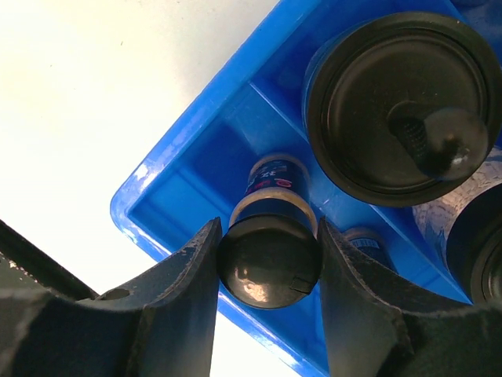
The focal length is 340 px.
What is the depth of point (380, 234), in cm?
24.0
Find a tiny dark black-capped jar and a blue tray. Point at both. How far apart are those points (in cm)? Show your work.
Tiny dark black-capped jar: at (270, 255), depth ≈ 12.2 cm
Blue tray: at (240, 123), depth ≈ 22.0 cm
Gap across the image ≈ 6.9 cm
Depth gap = 22.0 − 12.2 = 9.8 cm
Distance = √(gap across the image² + depth gap²) = √(6.9² + 9.8²) = 12.0 cm
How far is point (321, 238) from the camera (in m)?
0.132
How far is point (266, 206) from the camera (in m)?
0.138
